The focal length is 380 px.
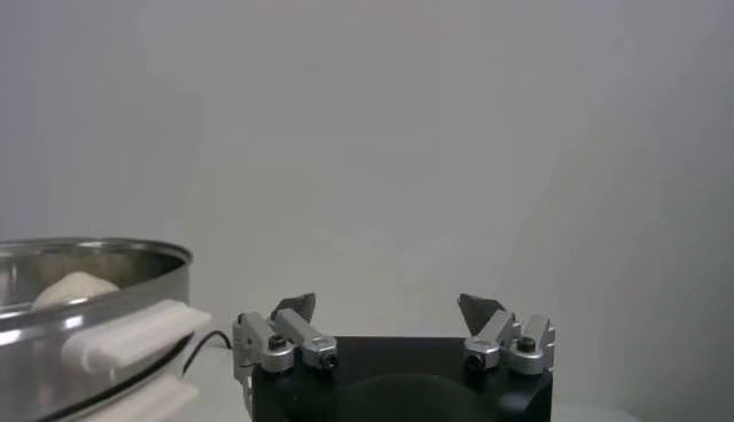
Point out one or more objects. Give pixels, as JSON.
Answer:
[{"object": "steamer", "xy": [98, 270]}]

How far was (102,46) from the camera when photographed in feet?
2.17

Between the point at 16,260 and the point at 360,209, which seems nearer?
the point at 16,260

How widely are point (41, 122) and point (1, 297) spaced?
45.3 centimetres

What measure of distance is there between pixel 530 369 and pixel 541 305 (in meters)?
0.43

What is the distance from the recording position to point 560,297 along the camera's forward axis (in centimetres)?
52.2

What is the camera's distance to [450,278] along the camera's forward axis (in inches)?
21.86

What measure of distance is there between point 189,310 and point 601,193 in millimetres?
506

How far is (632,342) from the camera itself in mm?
504

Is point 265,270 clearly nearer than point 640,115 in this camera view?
No

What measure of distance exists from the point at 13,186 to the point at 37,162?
76 millimetres

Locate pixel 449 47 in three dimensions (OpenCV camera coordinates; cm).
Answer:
(11.0, -23.4, 53.1)

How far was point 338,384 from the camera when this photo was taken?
0.444 feet

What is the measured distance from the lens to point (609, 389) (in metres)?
0.52

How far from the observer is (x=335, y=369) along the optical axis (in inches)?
5.72

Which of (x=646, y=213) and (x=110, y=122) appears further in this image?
(x=110, y=122)

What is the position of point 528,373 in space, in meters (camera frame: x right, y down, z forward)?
(0.061, 0.063, 0.146)

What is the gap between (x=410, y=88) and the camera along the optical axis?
549 mm
